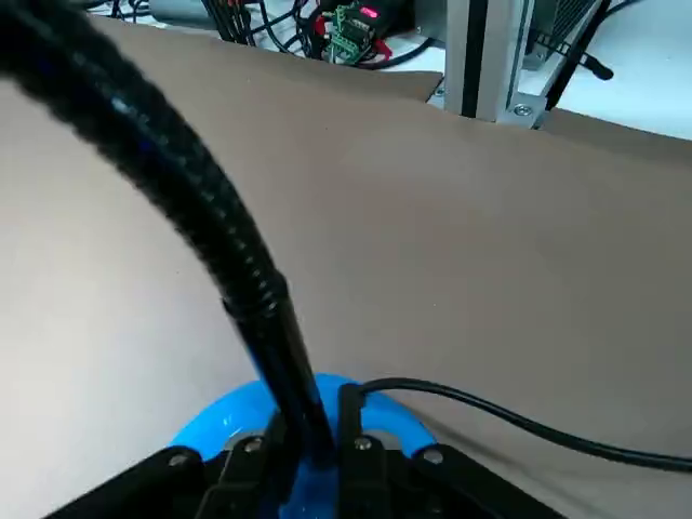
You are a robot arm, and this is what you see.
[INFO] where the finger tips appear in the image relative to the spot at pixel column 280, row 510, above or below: above
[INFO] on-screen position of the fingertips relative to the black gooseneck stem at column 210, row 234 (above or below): below
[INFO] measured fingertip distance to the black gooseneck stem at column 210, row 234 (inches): 4.6
